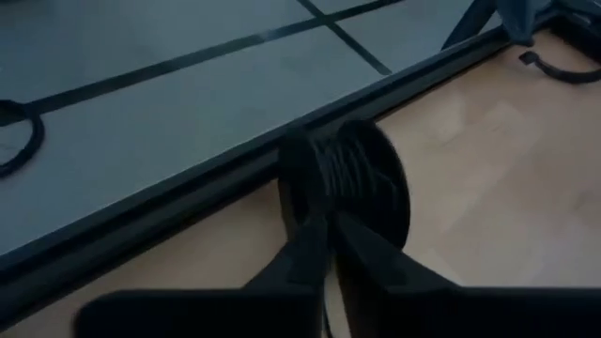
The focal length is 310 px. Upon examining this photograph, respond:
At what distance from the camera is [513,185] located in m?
0.216

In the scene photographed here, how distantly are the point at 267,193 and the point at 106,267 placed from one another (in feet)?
0.276

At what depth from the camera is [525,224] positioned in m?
0.199

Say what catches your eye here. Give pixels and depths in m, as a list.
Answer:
- dark frame rail (141,225): 0.134 m
- round black puck (362,178): 0.133 m

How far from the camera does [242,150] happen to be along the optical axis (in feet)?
0.547

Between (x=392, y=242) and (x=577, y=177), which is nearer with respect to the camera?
(x=392, y=242)

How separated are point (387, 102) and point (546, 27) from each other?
0.936 feet

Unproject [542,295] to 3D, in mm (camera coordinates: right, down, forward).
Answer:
(29, 15, 36)

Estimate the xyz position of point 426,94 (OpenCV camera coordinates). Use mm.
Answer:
(104, -64, 253)

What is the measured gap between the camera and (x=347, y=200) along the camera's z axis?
13.0cm

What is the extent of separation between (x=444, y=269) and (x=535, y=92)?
0.742ft

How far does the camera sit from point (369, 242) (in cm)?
7.8

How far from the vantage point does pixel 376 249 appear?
0.075 m

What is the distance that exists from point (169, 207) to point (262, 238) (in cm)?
4.9

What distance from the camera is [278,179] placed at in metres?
0.172

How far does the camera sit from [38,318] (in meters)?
0.123

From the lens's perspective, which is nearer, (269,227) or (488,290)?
(488,290)

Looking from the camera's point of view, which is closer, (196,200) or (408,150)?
(196,200)
